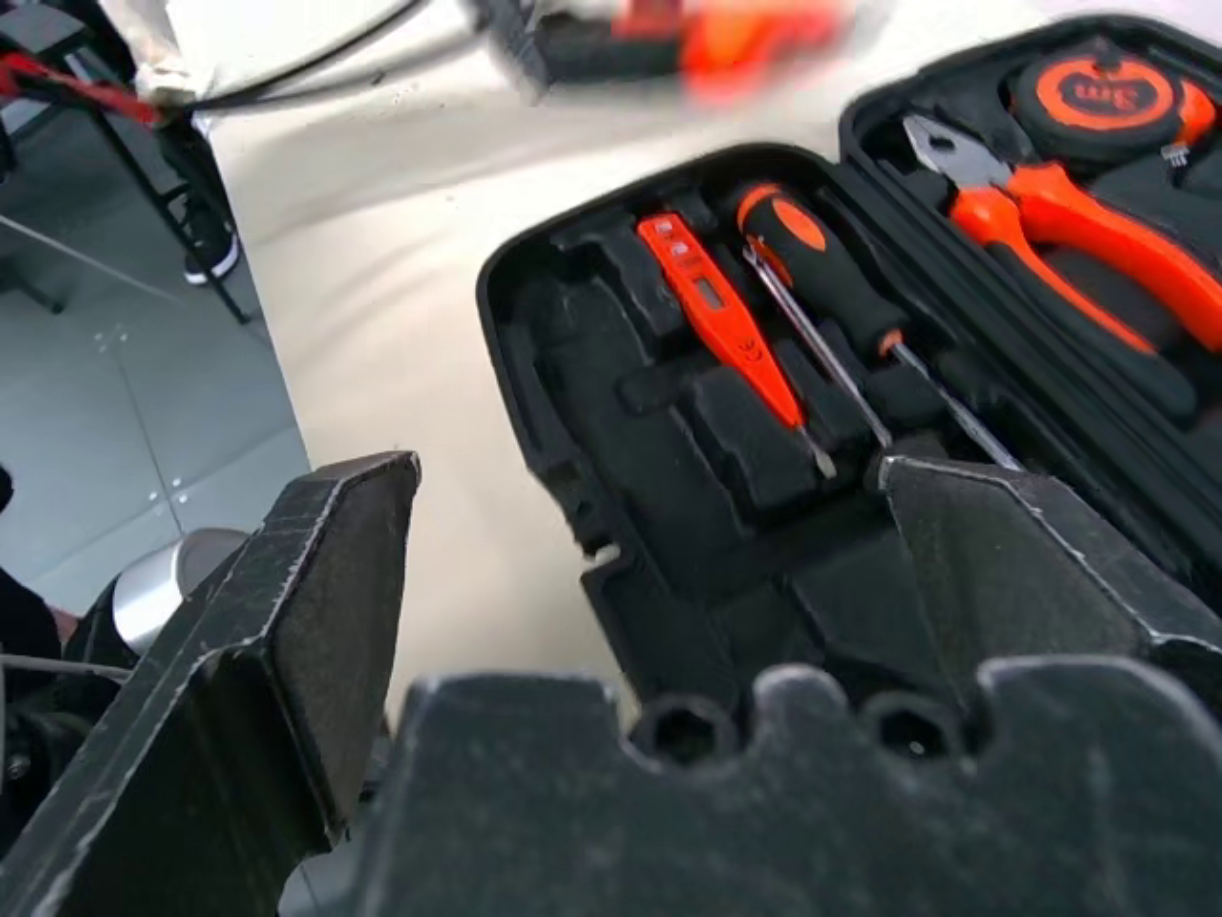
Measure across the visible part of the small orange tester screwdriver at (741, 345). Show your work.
Actual size ~ 1.5 cm
Opposite edges: (720, 360), (760, 334)
Size in the image = sqrt((760 - 720)**2 + (360 - 334)**2) = 48 px
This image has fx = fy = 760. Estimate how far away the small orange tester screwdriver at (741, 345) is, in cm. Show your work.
Depth = focal length * actual size / size in the image = 760 * 1.5 / 48 = 23.8 cm
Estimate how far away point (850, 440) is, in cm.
21.4
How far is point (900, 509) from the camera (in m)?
0.097
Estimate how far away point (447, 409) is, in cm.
27.3
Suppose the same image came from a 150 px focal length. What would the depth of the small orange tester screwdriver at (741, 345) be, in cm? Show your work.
Depth = focal length * actual size / size in the image = 150 * 1.5 / 48 = 4.7 cm
